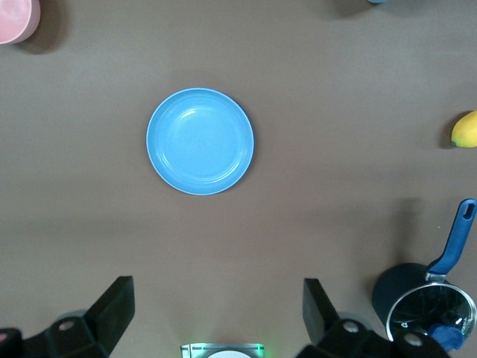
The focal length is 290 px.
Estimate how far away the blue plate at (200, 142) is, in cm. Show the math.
Physical size ≈ 20.2 cm
Edge pixels: (146, 141), (254, 141)
Apparent size = 254 − 146 = 108 px
Depth = focal length × physical size ÷ apparent size = 290 × 20.2 ÷ 108 = 54.2 cm
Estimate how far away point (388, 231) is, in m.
0.604
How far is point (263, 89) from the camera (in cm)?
53.4
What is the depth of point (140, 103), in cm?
54.1
